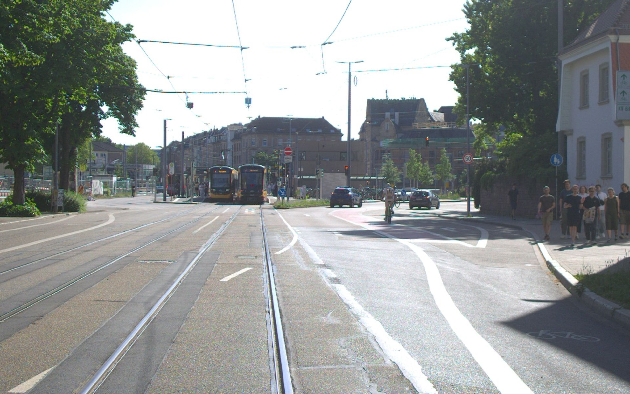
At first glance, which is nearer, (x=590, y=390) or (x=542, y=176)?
(x=590, y=390)

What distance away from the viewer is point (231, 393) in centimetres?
831

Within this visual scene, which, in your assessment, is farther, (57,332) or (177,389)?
(57,332)

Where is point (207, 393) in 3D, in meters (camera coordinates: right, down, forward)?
(-0.78, 1.47, 8.30)

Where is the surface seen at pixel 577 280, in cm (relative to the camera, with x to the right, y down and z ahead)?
(465, 152, 1977)

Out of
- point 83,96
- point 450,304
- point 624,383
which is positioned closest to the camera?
point 624,383

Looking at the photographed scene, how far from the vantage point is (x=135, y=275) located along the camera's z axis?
61.2ft

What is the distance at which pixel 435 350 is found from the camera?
10.6 m

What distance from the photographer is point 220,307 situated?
46.1 ft

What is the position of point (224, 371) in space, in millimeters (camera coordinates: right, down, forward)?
(-721, 1459, 9234)

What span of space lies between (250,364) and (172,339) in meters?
1.82

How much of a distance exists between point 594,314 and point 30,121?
41.6 m

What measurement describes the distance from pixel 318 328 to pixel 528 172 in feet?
162

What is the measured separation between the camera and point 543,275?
72.2 feet

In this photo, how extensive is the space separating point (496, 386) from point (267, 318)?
474cm

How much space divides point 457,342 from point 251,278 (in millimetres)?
7435

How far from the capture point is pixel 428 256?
26.5 meters

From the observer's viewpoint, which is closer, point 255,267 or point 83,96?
point 255,267

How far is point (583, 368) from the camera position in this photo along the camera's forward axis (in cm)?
983

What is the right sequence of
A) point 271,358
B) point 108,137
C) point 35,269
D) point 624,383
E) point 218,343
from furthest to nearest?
point 108,137
point 35,269
point 218,343
point 271,358
point 624,383

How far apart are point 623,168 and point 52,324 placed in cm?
3910

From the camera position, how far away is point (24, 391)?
326 inches

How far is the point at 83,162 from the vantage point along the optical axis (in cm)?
6543
